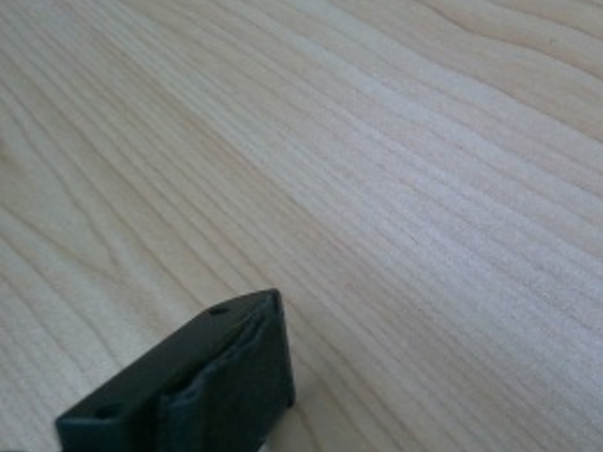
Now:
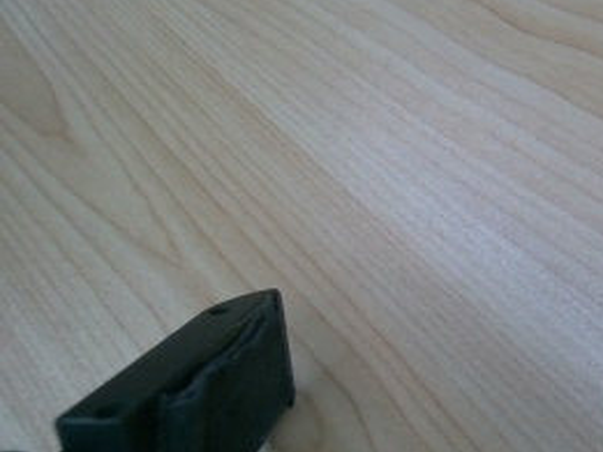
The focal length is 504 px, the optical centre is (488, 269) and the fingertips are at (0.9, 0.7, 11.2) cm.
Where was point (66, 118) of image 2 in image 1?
[2, 137]
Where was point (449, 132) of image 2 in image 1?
[395, 135]
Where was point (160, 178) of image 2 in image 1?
[101, 194]
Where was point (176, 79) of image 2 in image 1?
[117, 92]
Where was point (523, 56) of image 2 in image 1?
[468, 56]
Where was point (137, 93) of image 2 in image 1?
[76, 108]
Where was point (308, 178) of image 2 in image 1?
[253, 187]
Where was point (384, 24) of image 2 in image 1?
[328, 28]
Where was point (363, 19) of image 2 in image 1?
[307, 24]
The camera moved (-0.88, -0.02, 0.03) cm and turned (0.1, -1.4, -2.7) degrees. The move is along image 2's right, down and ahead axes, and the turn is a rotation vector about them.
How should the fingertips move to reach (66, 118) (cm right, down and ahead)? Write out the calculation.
In image 1: (2, 137)
Lens distortion: small
Without the rotation = (2, 137) rotated by (-0.1, 1.4, 2.7) degrees = (32, 119)
Parallax in x = 32 - 66 = -34 px
Pixels from centre = 32 - 488 = -456 px
Depth = (focal length · move right - pixels from centre · move ahead) / parallax = (504 · (-0.88) - (-456) · 0.03) / (-34) = (-443.52 - (-13.68)) / (-34) = -429.84 / (-34) = 12.6 cm
Right of the camera ≈ -10.7 cm
Down from the camera ≈ -3.8 cm
Offset = (right, down, depth) - fingertips = (-10.7, -3.8, 12.6) - (0.9, 0.7, 11.2) = (-11.6, -4.5, 1.4) cm
Between the fingers? no
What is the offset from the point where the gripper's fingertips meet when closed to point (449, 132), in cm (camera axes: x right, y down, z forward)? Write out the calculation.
In image 1: (395, 135)
Lens distortion: small
Without the rotation = (395, 135) rotated by (-0.1, 1.4, 2.7) degrees = (414, 133)
Parallax in x = 414 - 449 = -35 px
Pixels from centre = 414 - 488 = -74 px
Depth = (focal length · move right - pixels from centre · move ahead) / parallax = (504 · (-0.88) - (-74) · 0.03) / (-35) = (-443.52 - (-2.22)) / (-35) = -441.3 / (-35) = 12.6 cm
Right of the camera = (x - centre x) · depth / focal length = (449 - 488) · 12.6 / 504 = -1.0 cm
Down from the camera = (y - centre y) · depth / focal length = (132 - 269) · 12.6 / 504 = -3.4 cm
Offset = (right, down, depth) - fingertips = (-1.0, -3.4, 12.6) - (0.9, 0.7, 11.2) = (-1.9, -4.1, 1.4) cm
Between the fingers? no
